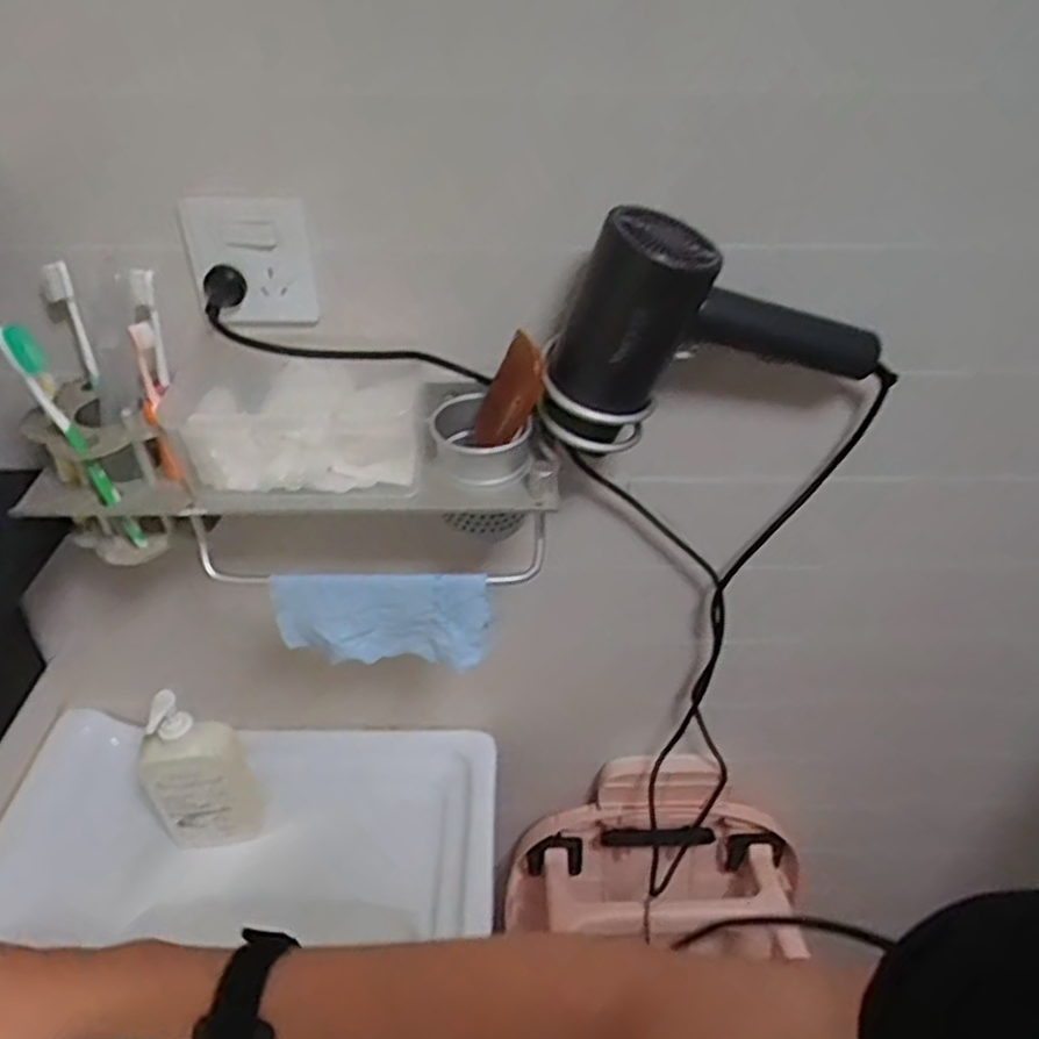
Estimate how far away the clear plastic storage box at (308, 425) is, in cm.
58.9
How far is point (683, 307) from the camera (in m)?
0.51
